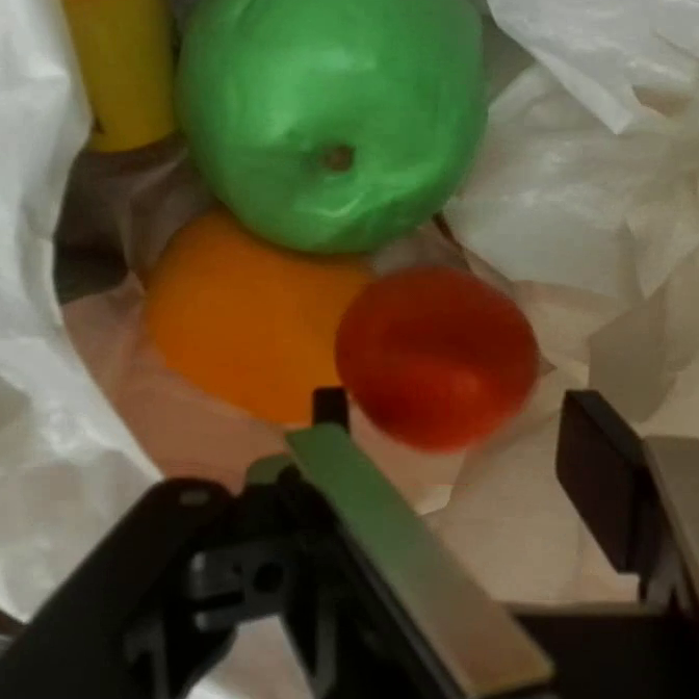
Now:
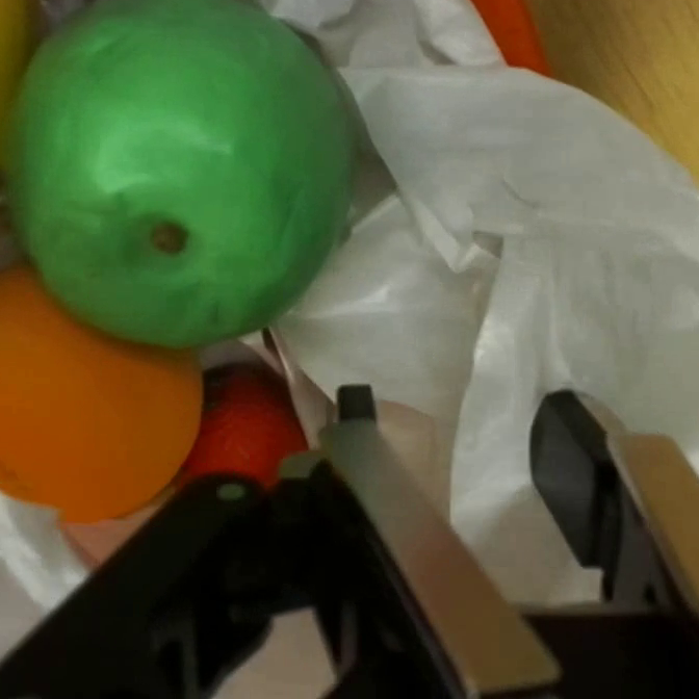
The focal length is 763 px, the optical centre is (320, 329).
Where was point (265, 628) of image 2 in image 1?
on the gripper
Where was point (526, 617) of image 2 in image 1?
on the gripper
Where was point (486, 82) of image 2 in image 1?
out of view
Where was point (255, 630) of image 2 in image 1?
on the gripper
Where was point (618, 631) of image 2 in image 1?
on the gripper
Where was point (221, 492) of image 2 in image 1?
on the gripper
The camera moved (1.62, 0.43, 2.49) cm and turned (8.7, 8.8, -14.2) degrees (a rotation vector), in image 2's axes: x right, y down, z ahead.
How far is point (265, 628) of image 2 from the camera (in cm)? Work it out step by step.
Same point in image 1: it moves with the camera, so can't triangulate
Depth by eye ~ 11.8 cm
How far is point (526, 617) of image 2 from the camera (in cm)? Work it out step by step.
Same point in image 1: it moves with the camera, so can't triangulate
Depth by eye ~ 9.4 cm
